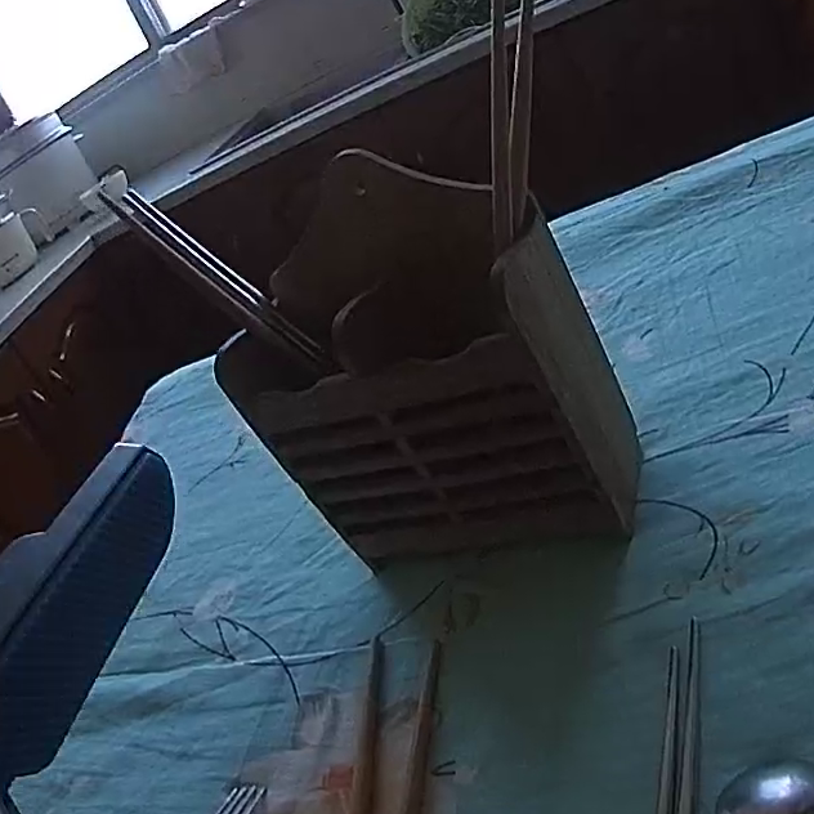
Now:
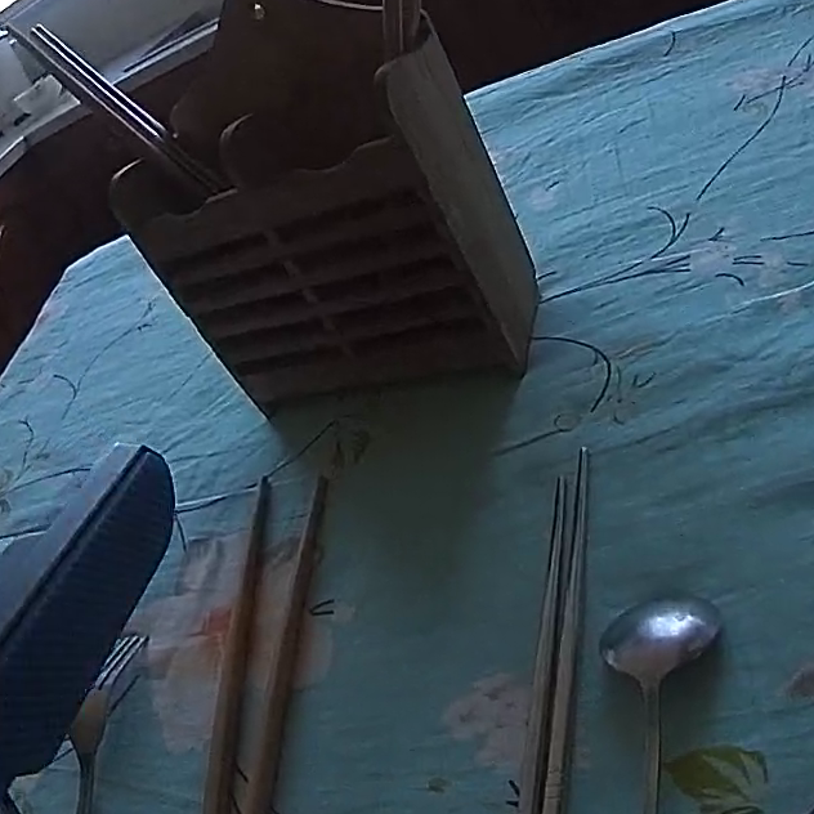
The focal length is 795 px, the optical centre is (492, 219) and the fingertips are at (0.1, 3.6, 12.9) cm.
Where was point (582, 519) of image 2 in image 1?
[694, 685]
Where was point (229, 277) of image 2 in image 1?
[341, 451]
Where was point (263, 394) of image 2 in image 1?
[370, 552]
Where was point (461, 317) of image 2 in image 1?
[572, 491]
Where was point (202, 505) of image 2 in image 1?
[313, 660]
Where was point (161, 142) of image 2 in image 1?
[261, 310]
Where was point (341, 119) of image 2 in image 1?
[456, 311]
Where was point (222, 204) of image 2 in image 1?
[334, 386]
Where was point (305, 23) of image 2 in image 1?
[409, 202]
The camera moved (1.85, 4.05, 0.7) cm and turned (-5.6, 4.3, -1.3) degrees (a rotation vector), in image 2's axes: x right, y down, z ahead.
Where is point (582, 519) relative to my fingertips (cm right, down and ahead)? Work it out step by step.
Same point in image 1: (694, 685)
Lens distortion: too large to triangulate
Depth by eye ≈ 23.9 cm
Right of the camera ≈ 2.9 cm
Down from the camera ≈ 9.5 cm
Offset = (right, down, depth) - fingertips = (2.9, 9.5, 23.9) - (0.1, 3.6, 12.9) = (2.8, 5.9, 11.0) cm
Is that point where the fingertips would close? no
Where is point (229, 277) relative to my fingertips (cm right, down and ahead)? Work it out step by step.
Same point in image 1: (341, 451)
Lens distortion: too large to triangulate
Depth by eye ≈ 31.4 cm
Right of the camera ≈ -10.8 cm
Down from the camera ≈ 2.4 cm
Offset = (right, down, depth) - fingertips = (-10.8, 2.4, 31.4) - (0.1, 3.6, 12.9) = (-10.9, -1.2, 18.5) cm
Is that point where the fingertips would close? no
